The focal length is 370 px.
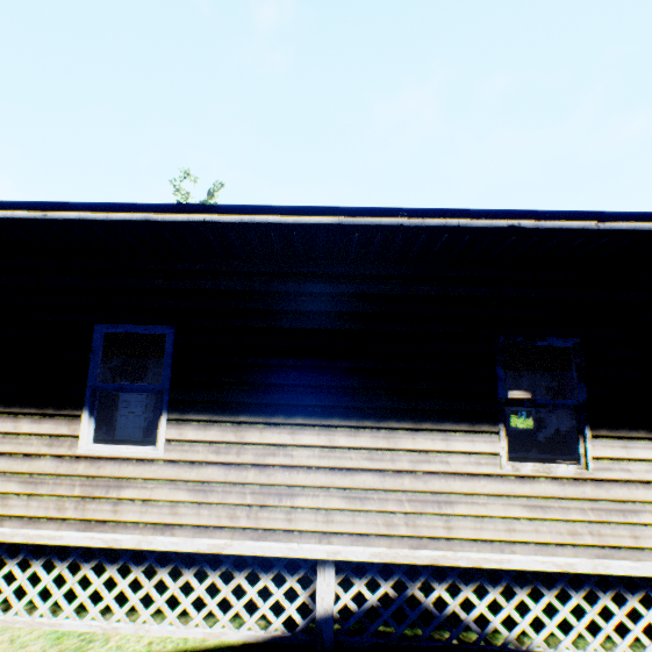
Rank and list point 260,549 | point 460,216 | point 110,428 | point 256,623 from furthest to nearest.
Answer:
point 110,428 → point 256,623 → point 260,549 → point 460,216

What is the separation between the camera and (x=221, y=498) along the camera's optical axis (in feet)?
13.8

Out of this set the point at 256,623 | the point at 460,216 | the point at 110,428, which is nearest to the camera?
the point at 460,216

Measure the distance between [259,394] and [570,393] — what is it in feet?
46.9

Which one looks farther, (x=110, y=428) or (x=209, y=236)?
(x=110, y=428)

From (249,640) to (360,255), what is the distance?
463 cm

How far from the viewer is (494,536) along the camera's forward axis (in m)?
4.18

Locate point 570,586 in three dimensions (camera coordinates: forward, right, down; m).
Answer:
(4.18, 2.73, 2.93)

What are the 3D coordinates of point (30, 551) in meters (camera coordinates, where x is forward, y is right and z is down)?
(4.13, -3.52, 2.68)

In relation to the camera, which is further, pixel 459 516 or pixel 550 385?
pixel 550 385

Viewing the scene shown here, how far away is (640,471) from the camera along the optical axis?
4.36 m

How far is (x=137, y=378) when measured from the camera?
14.3 meters

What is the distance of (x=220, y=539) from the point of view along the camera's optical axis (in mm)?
4097

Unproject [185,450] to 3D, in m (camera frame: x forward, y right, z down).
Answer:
(4.31, -1.69, 1.49)

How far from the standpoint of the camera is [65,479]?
4216 millimetres

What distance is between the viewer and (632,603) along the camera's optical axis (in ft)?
13.6

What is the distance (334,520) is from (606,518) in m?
3.06

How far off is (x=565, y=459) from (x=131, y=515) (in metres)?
14.8

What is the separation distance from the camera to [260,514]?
418cm

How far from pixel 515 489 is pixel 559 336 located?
191 centimetres

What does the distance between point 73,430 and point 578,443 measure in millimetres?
6037

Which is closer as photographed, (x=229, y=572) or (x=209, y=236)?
(x=209, y=236)

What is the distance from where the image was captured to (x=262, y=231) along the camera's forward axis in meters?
4.09
